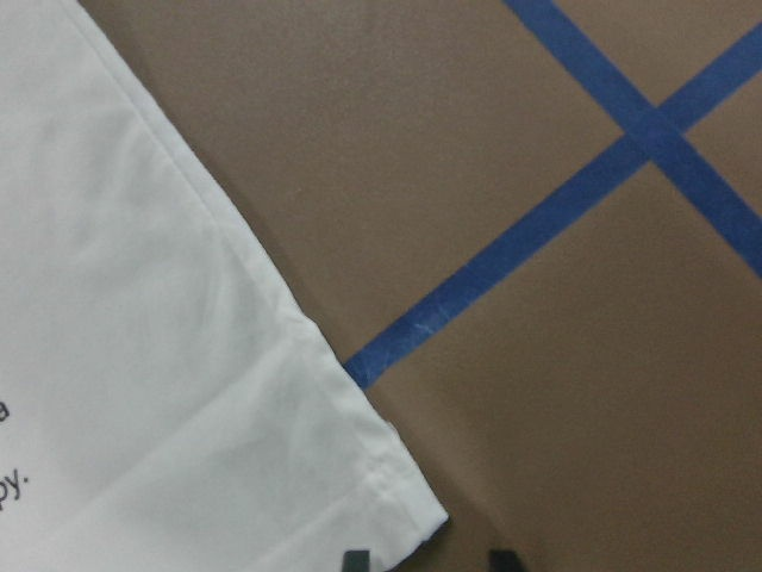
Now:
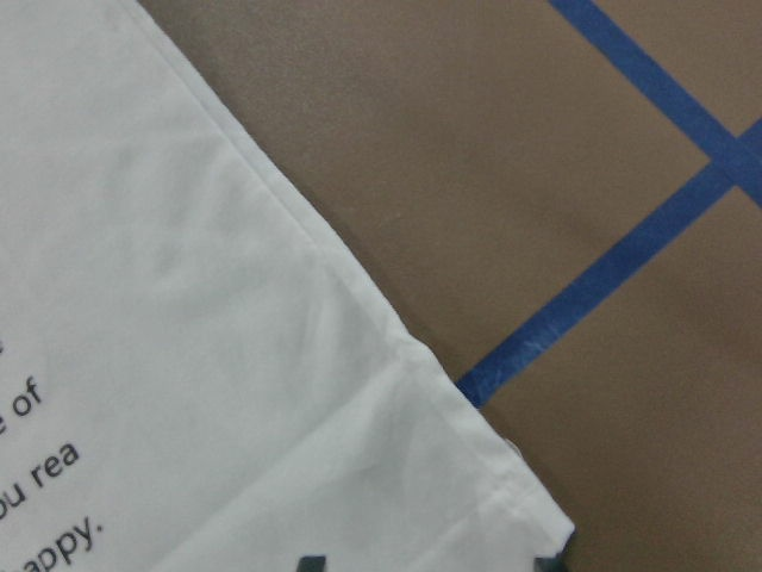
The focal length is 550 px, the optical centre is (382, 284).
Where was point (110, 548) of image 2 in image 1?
[33, 499]
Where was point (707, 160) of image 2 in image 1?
[621, 133]
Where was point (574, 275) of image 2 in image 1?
[468, 256]
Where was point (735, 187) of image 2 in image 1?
[649, 162]
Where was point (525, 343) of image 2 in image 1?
[415, 325]
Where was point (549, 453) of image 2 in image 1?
[431, 437]
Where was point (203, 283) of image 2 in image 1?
[114, 255]
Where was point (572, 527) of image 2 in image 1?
[444, 515]
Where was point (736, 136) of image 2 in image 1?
[655, 105]
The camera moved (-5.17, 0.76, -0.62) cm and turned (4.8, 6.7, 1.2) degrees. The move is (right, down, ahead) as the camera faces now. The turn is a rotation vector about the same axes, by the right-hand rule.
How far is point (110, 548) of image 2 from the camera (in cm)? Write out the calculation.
Same point in image 1: (33, 499)
Lens distortion: small
Corrected for the turn = (33, 499) rotated by (-4.8, -6.7, -1.2) degrees = (-76, 586)
Disparity in x = -76 - 110 = -186 px
Pixels from centre = -76 - 382 = -458 px
Depth = (focal length * move right - pixels from centre * move ahead) / disparity = (550 * (-5.17) - (-458) * (-0.62)) / (-186) = (-2843.5 - 283.96) / (-186) = -3127.46 / (-186) = 16.8 cm
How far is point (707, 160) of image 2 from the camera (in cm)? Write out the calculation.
Same point in image 1: (621, 133)
Lens distortion: small
Corrected for the turn = (621, 133) rotated by (-4.8, -6.7, -1.2) degrees = (542, 183)
Disparity in x = 542 - 707 = -165 px
Pixels from centre = 542 - 382 = 160 px
Depth = (focal length * move right - pixels from centre * move ahead) / disparity = (550 * (-5.17) - 160 * (-0.62)) / (-165) = (-2843.5 - (-99.2)) / (-165) = -2744.3 / (-165) = 16.6 cm
